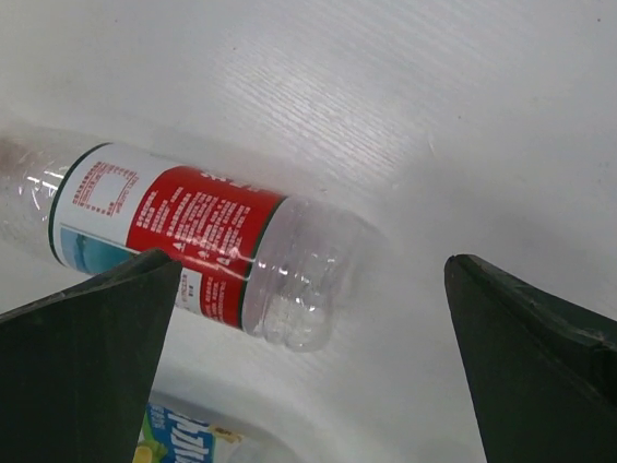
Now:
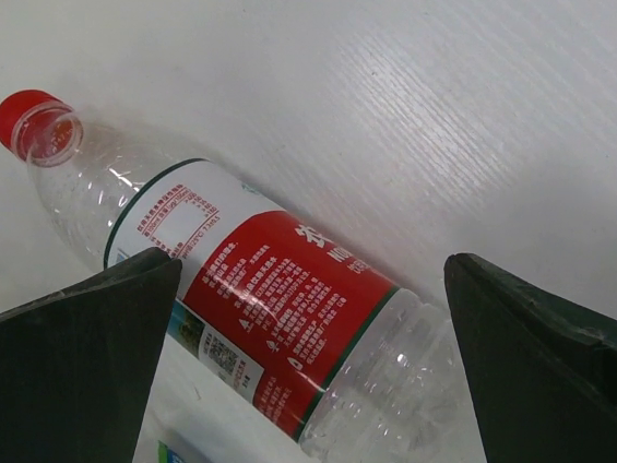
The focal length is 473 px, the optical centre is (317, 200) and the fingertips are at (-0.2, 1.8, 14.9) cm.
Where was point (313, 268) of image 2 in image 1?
[221, 193]
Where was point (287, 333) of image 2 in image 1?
[212, 242]
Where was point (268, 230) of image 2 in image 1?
[179, 178]
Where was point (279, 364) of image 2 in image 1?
[211, 265]
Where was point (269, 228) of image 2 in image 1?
[180, 176]
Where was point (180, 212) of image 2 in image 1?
[105, 181]
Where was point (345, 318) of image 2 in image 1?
[252, 219]
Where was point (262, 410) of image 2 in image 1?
[208, 311]
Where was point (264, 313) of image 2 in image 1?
[191, 233]
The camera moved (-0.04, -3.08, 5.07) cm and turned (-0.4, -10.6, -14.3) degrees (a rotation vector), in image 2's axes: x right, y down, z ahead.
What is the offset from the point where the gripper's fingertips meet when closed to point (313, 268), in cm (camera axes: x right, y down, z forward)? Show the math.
Match in image 1: (221, 193)
Lens distortion: small
Without the rotation = (221, 193) rotated by (0.4, 10.6, 14.3) degrees = (314, 178)
Shift in y = 178 - 268 = -90 px
Pixels from centre = 178 - 200 = -22 px
Depth = (focal length * move down - pixels from centre * move ahead) / shift = (473 * (-3.08) - (-22) * 5.07) / (-90) = (-1456.84 - (-111.54)) / (-90) = -1345.3 / (-90) = 14.9 cm
Right of the camera = (x - centre x) * depth / focal length = (313 - 317) * 14.9 / 473 = -0.1 cm
Down from the camera = (y - centre y) * depth / focal length = (268 - 200) * 14.9 / 473 = 2.1 cm
Offset = (right, down, depth) - fingertips = (-0.1, 2.1, 14.9) - (-0.2, 1.8, 14.9) = (0.1, 0.3, 0.0) cm
Between the fingers? yes
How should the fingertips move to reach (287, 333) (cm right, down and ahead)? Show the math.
Match in image 1: (212, 242)
Lens distortion: small
Without the rotation = (212, 242) rotated by (0.4, 10.6, 14.3) degrees = (294, 222)
Shift in y = 222 - 333 = -111 px
Pixels from centre = 222 - 200 = 22 px
Depth = (focal length * move down - pixels from centre * move ahead) / shift = (473 * (-3.08) - 22 * 5.07) / (-111) = (-1456.84 - 111.54) / (-111) = -1568.38 / (-111) = 14.1 cm
Right of the camera = (x - centre x) * depth / focal length = (287 - 317) * 14.1 / 473 = -0.9 cm
Down from the camera = (y - centre y) * depth / focal length = (333 - 200) * 14.1 / 473 = 4.0 cm
Offset = (right, down, depth) - fingertips = (-0.9, 4.0, 14.1) - (-0.2, 1.8, 14.9) = (-0.7, 2.2, -0.8) cm
Between the fingers? yes
